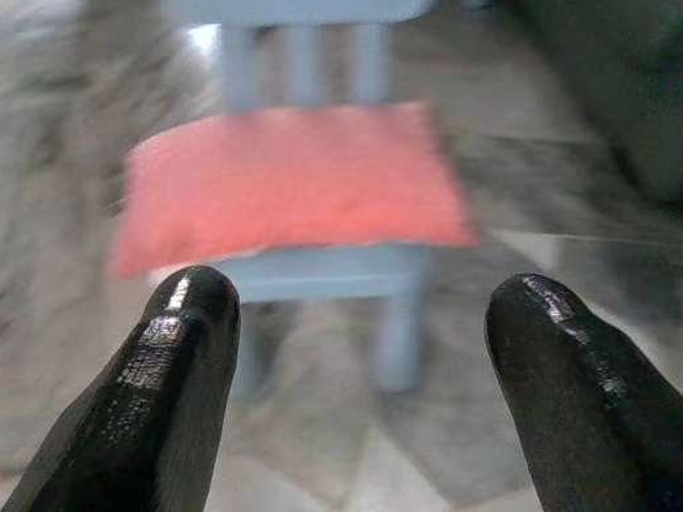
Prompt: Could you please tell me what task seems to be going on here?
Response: The gripper seems to be reaching toward a cushion on a small chair, perhaps to pick it up or place it.

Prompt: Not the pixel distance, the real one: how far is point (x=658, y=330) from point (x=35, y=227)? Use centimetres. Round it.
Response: 114

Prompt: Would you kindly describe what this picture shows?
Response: A blurry view past two black gripper fingers shows a reddish-pink cushion on a small light blue chair, standing on a patterned grey floor.

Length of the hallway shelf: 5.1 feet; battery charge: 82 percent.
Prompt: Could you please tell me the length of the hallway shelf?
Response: 5.1 feet

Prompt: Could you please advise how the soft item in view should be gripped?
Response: Pinch one edge gently, then lift.

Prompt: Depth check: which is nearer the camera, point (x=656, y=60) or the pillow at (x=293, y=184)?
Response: pillow at (x=293, y=184)

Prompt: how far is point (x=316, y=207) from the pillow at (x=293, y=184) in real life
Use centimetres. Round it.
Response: 4

